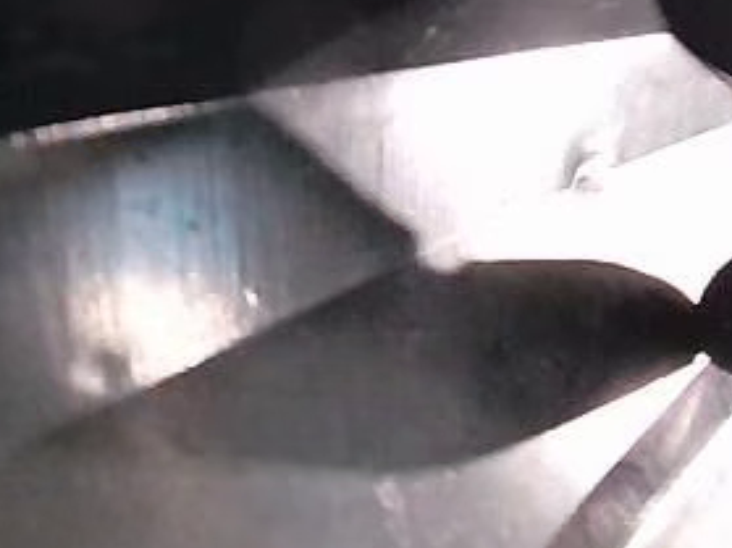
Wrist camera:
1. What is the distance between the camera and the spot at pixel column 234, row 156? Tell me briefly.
Along the camera's viewing axis, the spot at pixel column 234, row 156 is 0.090 m out.
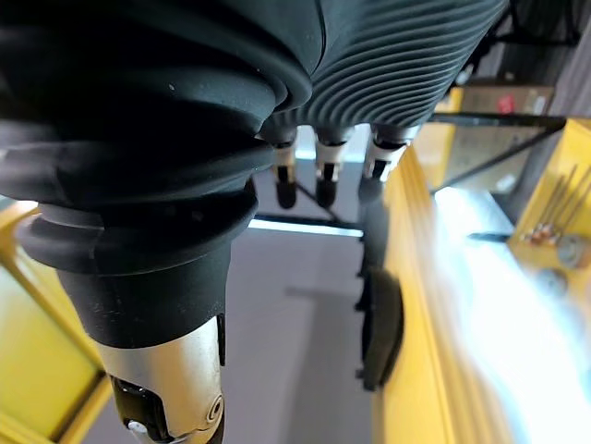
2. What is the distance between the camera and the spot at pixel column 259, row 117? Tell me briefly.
Along the camera's viewing axis, the spot at pixel column 259, row 117 is 0.066 m out.
